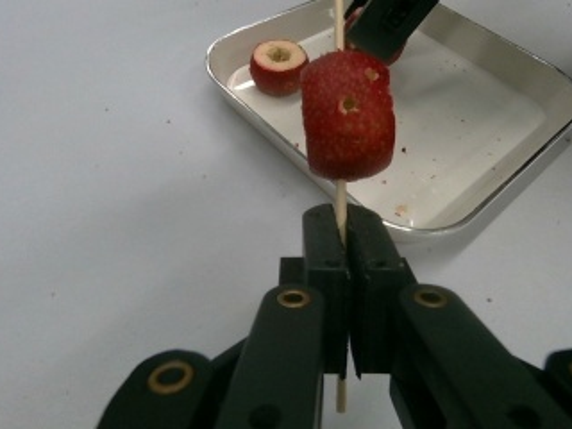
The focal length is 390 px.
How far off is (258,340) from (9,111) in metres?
0.197

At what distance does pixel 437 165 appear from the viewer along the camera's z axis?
17.8cm

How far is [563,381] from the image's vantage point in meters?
0.052

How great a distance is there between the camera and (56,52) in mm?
218

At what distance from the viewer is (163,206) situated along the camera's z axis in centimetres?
16.3

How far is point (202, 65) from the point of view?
217mm

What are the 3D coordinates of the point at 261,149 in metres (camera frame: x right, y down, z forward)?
(-0.011, -0.031, 0.183)

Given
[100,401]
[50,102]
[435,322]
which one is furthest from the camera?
[50,102]

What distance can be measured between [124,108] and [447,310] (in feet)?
0.600

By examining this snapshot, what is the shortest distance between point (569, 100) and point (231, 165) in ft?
0.571

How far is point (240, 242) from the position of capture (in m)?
0.154

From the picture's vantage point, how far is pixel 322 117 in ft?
0.273

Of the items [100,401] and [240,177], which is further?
[240,177]

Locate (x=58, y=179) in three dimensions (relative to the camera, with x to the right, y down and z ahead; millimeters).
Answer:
(-98, -15, 168)

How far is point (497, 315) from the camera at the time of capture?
0.462 feet

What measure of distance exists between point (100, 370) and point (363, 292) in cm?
9.7

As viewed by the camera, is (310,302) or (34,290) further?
(34,290)
